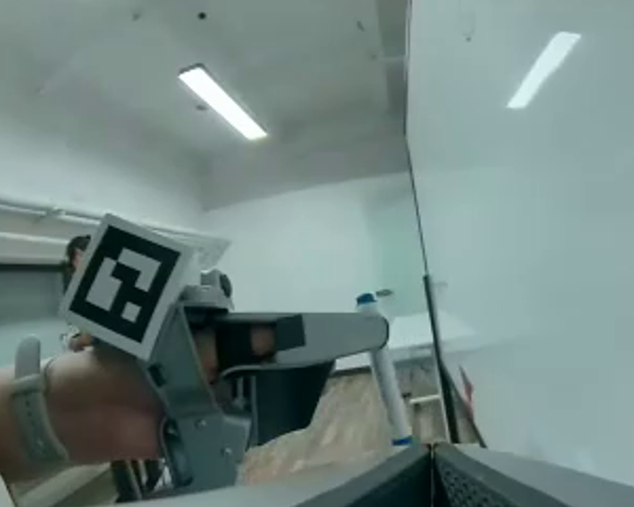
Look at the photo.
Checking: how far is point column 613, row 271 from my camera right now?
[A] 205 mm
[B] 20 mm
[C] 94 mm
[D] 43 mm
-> [C]
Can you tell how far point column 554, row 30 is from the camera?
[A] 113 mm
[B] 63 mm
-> [A]
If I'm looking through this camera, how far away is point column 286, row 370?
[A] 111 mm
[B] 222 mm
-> [B]
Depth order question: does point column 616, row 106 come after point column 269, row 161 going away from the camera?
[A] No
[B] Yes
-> [A]
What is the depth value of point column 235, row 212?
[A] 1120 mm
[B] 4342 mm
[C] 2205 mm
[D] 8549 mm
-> [B]
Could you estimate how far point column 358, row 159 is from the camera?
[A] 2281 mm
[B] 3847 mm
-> [B]
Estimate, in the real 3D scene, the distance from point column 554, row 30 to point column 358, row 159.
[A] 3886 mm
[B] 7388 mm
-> [A]
